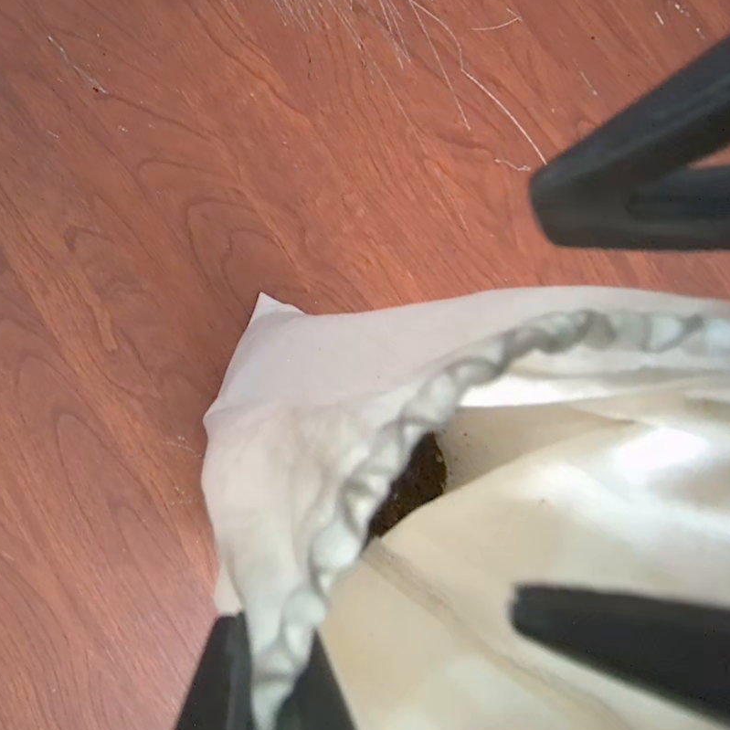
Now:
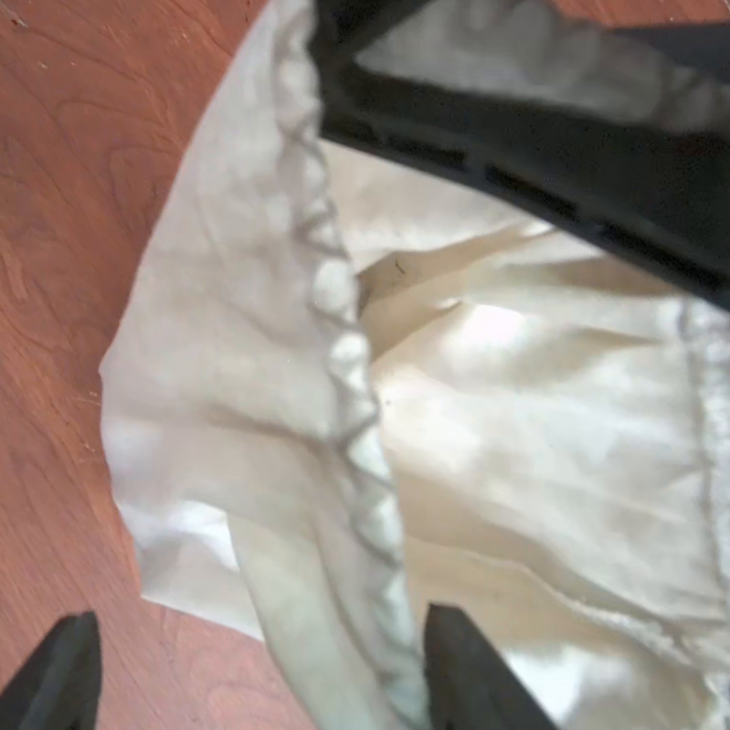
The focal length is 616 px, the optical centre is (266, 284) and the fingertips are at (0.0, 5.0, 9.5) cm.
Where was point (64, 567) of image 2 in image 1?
[160, 607]
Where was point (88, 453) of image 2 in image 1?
[178, 495]
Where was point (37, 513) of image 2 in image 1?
[133, 554]
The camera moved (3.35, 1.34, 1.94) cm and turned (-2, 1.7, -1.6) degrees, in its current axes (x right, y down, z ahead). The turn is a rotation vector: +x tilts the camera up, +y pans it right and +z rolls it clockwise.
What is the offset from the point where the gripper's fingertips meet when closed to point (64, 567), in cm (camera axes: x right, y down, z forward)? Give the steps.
Match in image 1: (160, 607)
Lens distortion: small
With the camera's turn undone = (160, 607) rotated by (2, -1.7, 1.6) degrees = (134, 579)
Parallax in x = 134 - 64 = 70 px
Pixels from centre = 134 - 266 = -132 px
Depth = (focal length * move right - pixels from centre * move ahead) / parallax = (616 * 3.35 - (-132) * 1.94) / 70 = (2063.6 - (-256.08)) / 70 = 2319.68 / 70 = 33.1 cm
Right of the camera ≈ -10.8 cm
Down from the camera ≈ 14.2 cm
From the fingertips = (right, down, depth) - fingertips = (-10.8, 14.2, 33.1) - (0.0, 5.0, 9.5) = (-10.8, 9.2, 23.6) cm
Would closing now pinch that exact spot? no
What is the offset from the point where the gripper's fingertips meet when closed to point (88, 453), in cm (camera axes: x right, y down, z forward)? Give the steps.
Match in image 1: (178, 495)
Lens distortion: small
With the camera's turn undone = (178, 495) rotated by (2, -1.7, 1.6) degrees = (155, 469)
Parallax in x = 155 - 88 = 67 px
Pixels from centre = 155 - 266 = -111 px
Depth = (focal length * move right - pixels from centre * move ahead) / parallax = (616 * 3.35 - (-111) * 1.94) / 67 = (2063.6 - (-215.34)) / 67 = 2278.94 / 67 = 34.0 cm
Right of the camera ≈ -9.8 cm
Down from the camera ≈ 8.7 cm
From the fingertips = (right, down, depth) - fingertips = (-9.8, 8.7, 34.0) - (0.0, 5.0, 9.5) = (-9.8, 3.7, 24.5) cm
Would closing now pinch that exact spot? no
